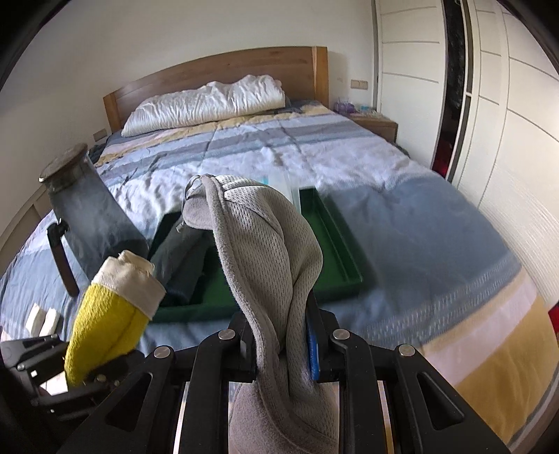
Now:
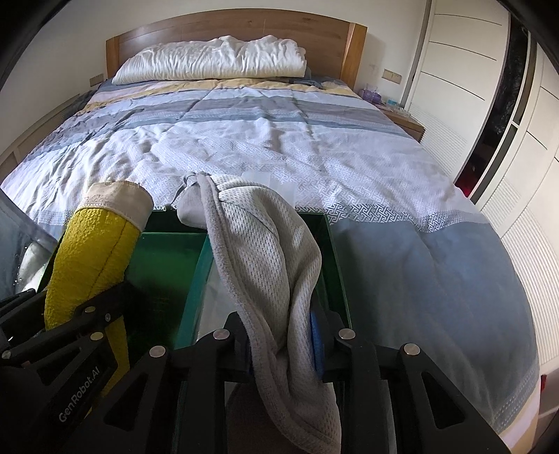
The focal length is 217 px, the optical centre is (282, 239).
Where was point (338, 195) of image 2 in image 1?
[322, 180]
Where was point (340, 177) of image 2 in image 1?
[322, 172]
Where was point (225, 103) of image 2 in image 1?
[232, 141]
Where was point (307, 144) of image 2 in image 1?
[299, 158]
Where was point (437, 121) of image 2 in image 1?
[406, 113]
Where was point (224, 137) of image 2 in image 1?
[245, 163]
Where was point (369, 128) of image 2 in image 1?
[338, 137]
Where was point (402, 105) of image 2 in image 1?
[374, 108]
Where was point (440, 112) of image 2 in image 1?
[402, 104]
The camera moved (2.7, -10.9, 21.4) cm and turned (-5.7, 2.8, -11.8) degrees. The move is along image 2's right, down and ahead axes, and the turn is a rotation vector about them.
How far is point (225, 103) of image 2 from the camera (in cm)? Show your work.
Same point in image 1: (232, 141)
Lens distortion: too large to triangulate
Estimated depth ≈ 51.4 cm
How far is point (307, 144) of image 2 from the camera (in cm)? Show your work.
Same point in image 1: (299, 158)
Lens distortion: too large to triangulate
Estimated depth ≈ 34.9 cm
